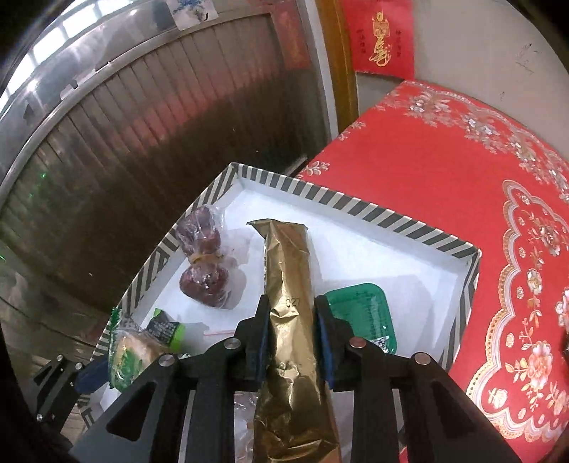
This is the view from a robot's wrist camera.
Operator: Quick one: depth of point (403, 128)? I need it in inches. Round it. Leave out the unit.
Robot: 9
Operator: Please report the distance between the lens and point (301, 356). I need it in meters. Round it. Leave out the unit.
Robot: 0.08
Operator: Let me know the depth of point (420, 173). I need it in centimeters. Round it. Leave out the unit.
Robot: 19
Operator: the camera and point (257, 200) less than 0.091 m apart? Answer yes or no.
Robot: no
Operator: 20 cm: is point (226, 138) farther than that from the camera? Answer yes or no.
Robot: yes
